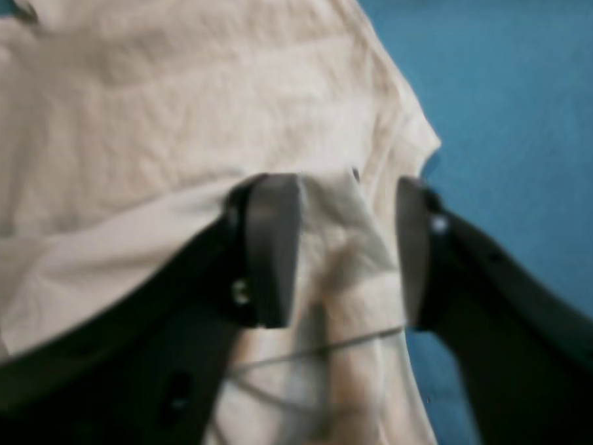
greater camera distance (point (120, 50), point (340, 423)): Point (120, 50)
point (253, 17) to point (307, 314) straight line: 16.2 centimeters
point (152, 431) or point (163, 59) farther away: Point (163, 59)
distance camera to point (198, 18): 20.8 centimeters
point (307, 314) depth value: 15.4 centimeters
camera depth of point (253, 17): 20.1 centimeters
